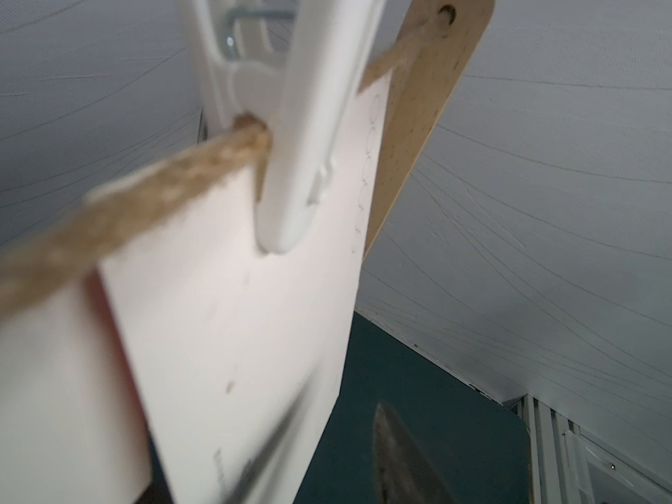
The gripper is lined up with the white clothespin at (321, 114) once it moves 0.4 cm right and 7.8 cm up.
